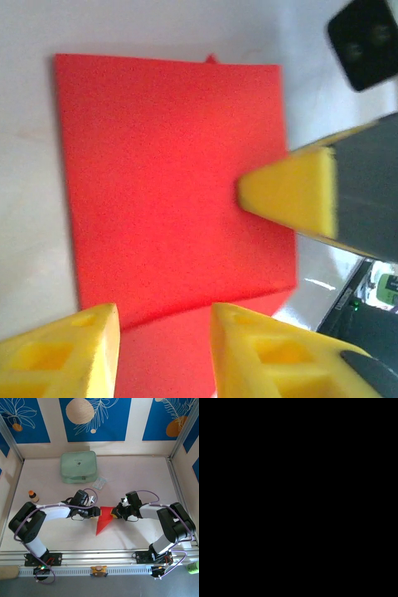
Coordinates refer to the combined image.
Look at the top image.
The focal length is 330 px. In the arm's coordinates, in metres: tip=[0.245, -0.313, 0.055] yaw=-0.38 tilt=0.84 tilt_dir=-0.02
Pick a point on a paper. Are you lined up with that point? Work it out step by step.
Paper: at (166, 183)
Where the gripper would land if it went straight down: (91, 282)
Error right in the image: about 0.034 m
Error up in the image: about 0.034 m
Image right, in the arm's axes = (cos(yaw), sin(yaw)) = (cos(-0.38), sin(-0.38)) = (0.929, -0.371)
Image up, in the arm's axes = (-sin(yaw), cos(yaw)) = (0.371, 0.929)
Move = error right * image right + error up * image up = 0.034 * (0.929, -0.371) + 0.034 * (0.371, 0.929) = (0.044, 0.019) m
Target = tip + move = (0.245, -0.313) + (0.044, 0.019) = (0.289, -0.294) m
Length of the move = sqrt(0.044^2 + 0.019^2) = 0.048 m
Lined up (within 0.02 m)? 0.048 >= 0.02, so no
